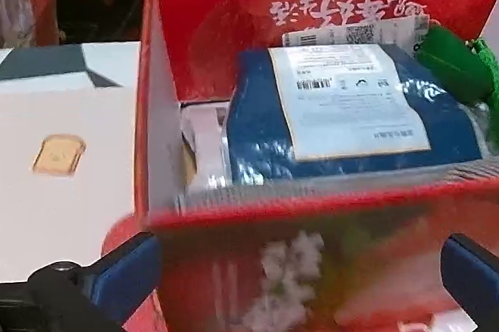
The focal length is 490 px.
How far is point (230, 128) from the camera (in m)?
0.30
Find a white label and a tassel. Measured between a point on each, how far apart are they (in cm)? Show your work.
White label: pixel (346, 115), depth ≈ 32.0 cm
Tassel: pixel (457, 71), depth ≈ 38.4 cm
Gap in the image plane ≈ 10.6 cm
Depth gap = 38.4 − 32.0 = 6.4 cm
Total distance = √(gap in the image plane² + depth gap²) = √(10.6² + 6.4²) = 12.4 cm
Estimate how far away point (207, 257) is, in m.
0.19
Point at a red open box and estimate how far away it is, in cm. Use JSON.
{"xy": [373, 244], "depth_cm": 20.7}
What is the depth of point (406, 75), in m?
0.35
